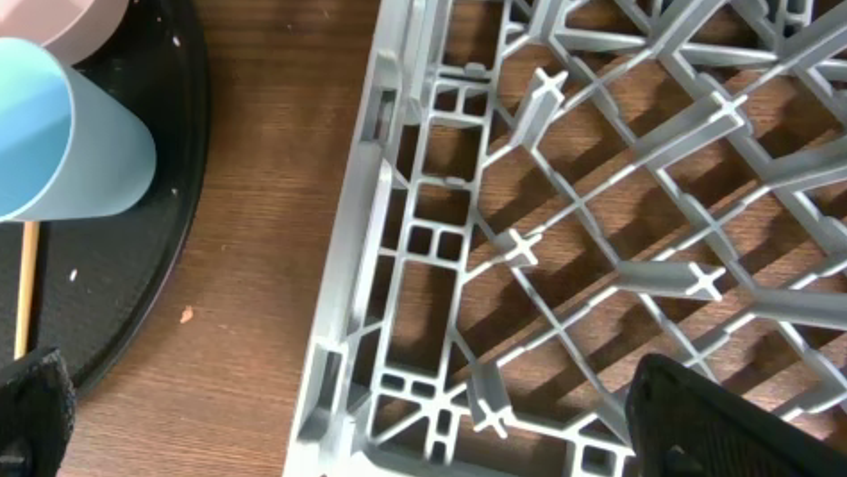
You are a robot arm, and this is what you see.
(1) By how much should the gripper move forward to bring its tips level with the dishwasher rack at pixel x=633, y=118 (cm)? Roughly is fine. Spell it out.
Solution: Eighteen centimetres.
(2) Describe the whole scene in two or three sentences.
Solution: A grey plastic lattice rack with upright pegs takes up the right side of the view, resting on a brown wood-look surface. On the left, a round black tray holds a light blue cup lying on its side, part of a pink item and a thin tan stick. Dark gripper parts show at the bottom corners.
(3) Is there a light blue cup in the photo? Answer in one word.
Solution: Yes
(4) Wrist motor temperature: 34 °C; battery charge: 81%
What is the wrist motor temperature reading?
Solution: 34 °C
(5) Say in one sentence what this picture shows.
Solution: A grey plastic rack with upright prongs sits on a brown wood-look surface, next to a round black tray holding a blue cup and a pink item.
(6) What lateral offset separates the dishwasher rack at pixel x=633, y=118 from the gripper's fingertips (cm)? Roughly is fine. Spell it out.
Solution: Right: thirteen centimetres.
